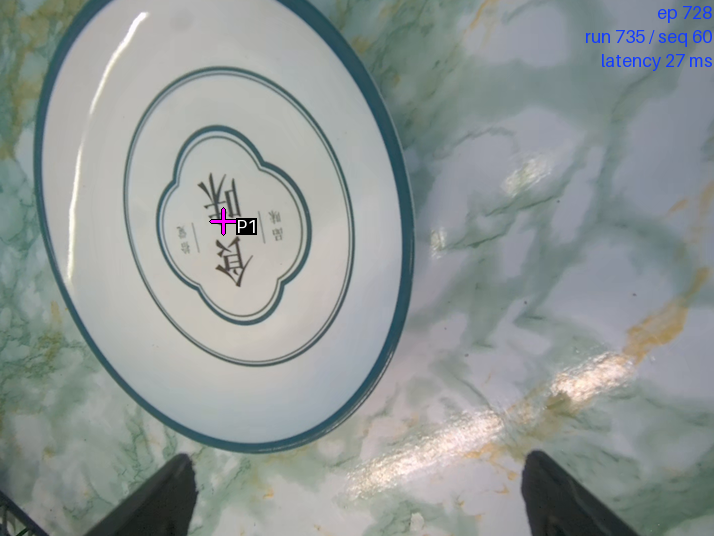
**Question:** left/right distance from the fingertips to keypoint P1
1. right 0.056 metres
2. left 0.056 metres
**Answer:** 2

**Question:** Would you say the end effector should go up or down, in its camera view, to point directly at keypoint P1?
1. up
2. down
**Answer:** 1

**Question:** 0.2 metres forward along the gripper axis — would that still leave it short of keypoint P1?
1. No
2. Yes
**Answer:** 1

